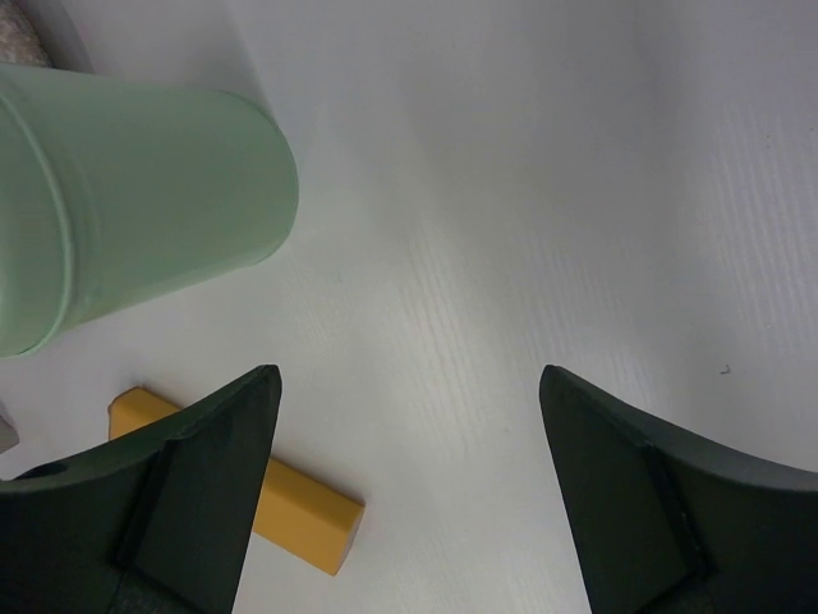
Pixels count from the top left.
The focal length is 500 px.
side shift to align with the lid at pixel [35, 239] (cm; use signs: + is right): -12
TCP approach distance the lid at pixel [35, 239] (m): 0.04
